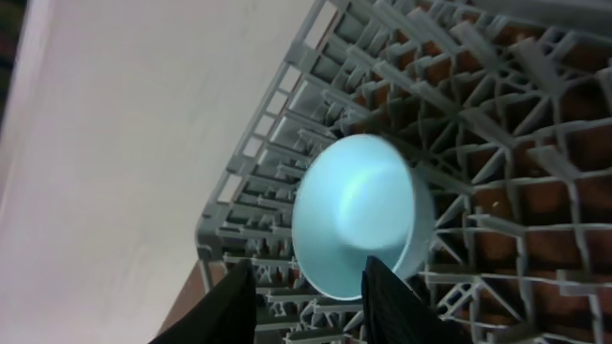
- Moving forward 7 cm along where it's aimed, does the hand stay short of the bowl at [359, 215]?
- Yep
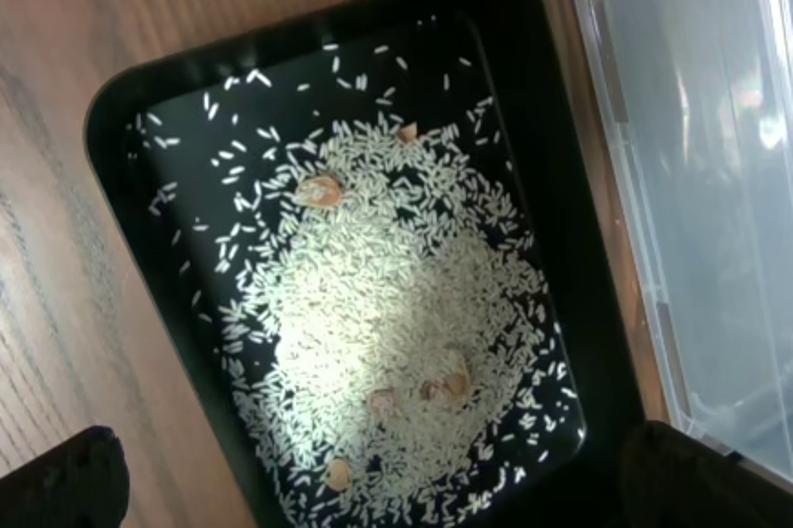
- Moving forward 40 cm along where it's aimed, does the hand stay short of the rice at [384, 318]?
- Nope
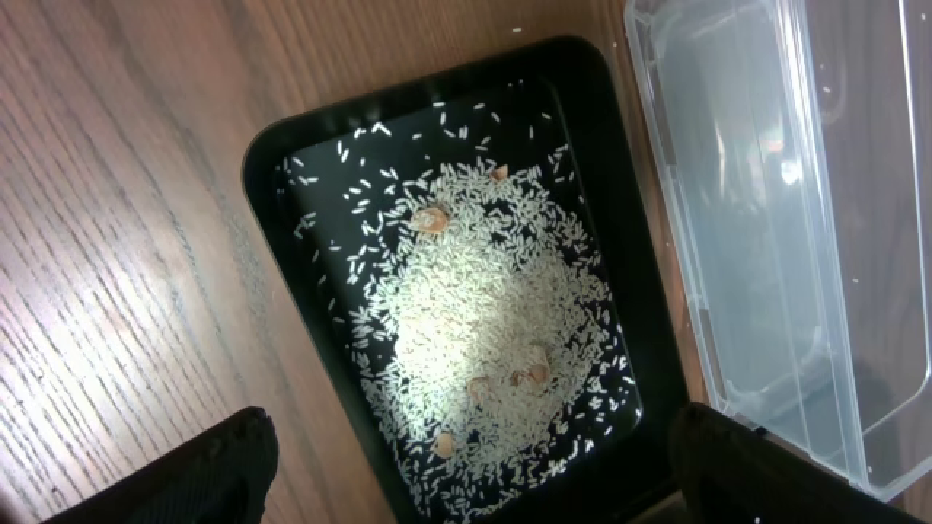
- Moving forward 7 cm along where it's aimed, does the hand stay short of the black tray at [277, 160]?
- Yep
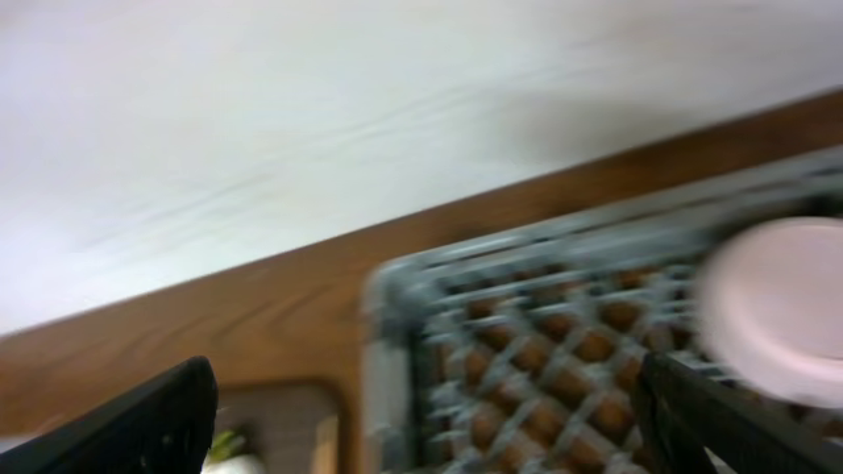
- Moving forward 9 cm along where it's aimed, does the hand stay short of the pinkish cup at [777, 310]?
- Yep
